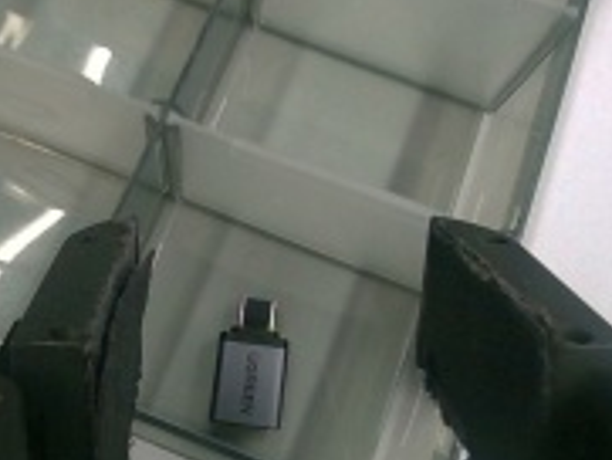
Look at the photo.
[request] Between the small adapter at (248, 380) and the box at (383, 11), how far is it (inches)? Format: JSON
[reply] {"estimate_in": 3.3}
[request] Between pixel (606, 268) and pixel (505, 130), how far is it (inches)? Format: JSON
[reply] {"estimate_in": 1.6}
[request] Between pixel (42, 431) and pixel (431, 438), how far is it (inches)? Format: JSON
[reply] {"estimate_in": 4.2}
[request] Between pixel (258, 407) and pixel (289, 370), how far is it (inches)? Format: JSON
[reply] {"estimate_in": 0.5}
